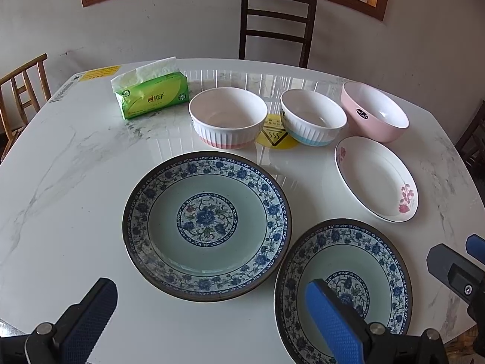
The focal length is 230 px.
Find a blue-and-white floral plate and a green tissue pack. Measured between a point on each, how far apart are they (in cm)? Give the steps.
Blue-and-white floral plate: at (207, 220), depth ≈ 27.7 cm
Green tissue pack: at (155, 86), depth ≈ 36.3 cm
Difference across the image ≈ 25.5 cm
Depth difference = 36.3 − 27.7 = 8.6 cm
Distance = √(difference across the image² + depth difference²) = √(25.5² + 8.6²) = 26.9 cm
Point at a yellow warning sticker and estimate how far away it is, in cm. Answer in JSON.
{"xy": [105, 71], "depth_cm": 54.1}
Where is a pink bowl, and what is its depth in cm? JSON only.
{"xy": [379, 112], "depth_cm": 34.8}
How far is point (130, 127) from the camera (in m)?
0.384
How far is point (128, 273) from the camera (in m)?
0.247
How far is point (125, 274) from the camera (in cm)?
24.7
